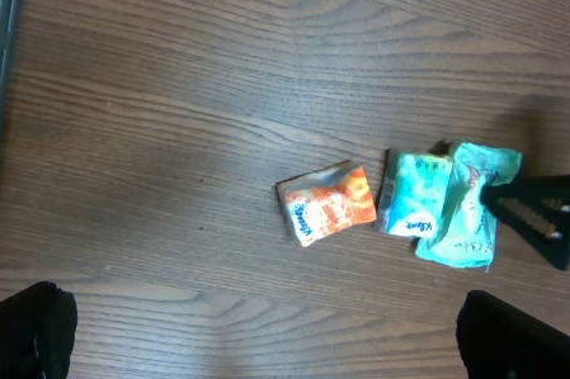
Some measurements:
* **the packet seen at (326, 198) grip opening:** 0.075 m
